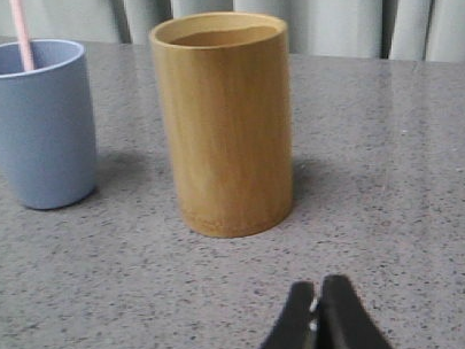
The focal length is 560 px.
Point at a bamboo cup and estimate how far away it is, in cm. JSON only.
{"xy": [219, 60], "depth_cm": 31.2}
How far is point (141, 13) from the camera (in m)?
0.752
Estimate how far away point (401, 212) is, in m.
0.394
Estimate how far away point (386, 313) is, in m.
0.308
